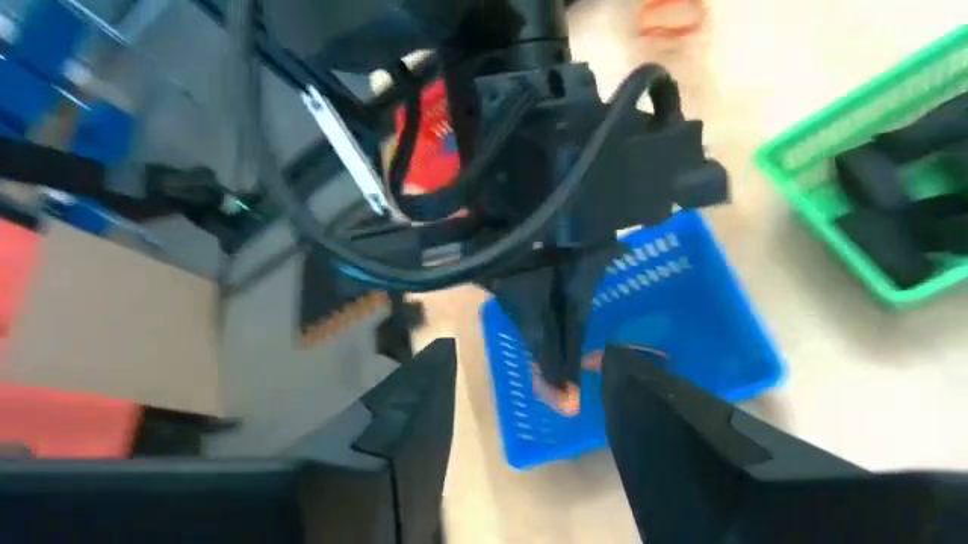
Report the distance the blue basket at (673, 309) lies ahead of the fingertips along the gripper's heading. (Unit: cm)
19.9
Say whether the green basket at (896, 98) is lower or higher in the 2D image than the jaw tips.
higher
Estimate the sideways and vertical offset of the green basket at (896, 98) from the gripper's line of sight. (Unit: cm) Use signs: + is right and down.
[21.6, -5.3]
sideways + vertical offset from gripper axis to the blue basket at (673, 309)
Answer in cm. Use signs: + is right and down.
[11.3, 7.8]
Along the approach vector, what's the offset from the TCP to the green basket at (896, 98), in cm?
19.0
